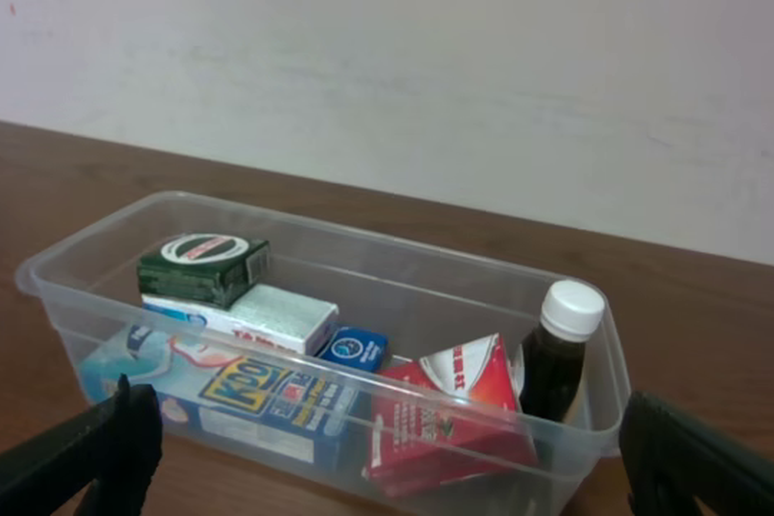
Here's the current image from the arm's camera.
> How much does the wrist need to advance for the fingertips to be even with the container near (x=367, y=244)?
Estimated 21.7 centimeters.
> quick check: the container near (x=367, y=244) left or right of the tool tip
My answer: left.
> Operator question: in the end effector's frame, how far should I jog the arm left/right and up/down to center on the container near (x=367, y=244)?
Go 1.6 centimeters to the left and 5.2 centimeters down.
